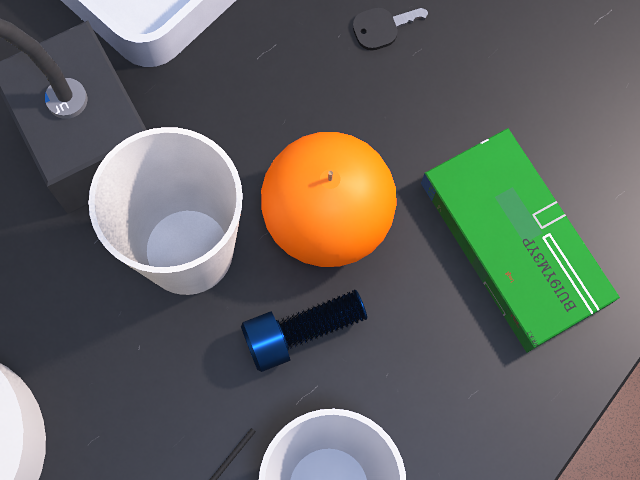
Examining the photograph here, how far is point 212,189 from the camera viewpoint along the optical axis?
1.867ft

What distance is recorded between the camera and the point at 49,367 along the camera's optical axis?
588mm

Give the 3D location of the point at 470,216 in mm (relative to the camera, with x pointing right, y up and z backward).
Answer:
(90, 14, -595)

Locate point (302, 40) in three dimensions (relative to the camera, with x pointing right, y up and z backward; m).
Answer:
(-0.011, 0.130, -0.649)

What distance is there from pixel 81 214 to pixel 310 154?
15.8 cm

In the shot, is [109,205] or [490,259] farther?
[490,259]

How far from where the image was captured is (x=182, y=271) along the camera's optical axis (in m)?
0.503

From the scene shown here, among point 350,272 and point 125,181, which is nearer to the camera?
point 125,181

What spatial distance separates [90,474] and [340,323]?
168 mm

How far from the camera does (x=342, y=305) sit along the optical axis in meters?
0.578

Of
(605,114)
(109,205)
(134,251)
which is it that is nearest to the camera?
(109,205)

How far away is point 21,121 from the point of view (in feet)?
1.875

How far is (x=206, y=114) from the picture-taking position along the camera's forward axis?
2.078 ft

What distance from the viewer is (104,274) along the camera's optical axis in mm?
604

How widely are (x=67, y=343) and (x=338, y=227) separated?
18.1 centimetres

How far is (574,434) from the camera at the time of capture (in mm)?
582

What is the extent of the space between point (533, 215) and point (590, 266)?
0.045 metres

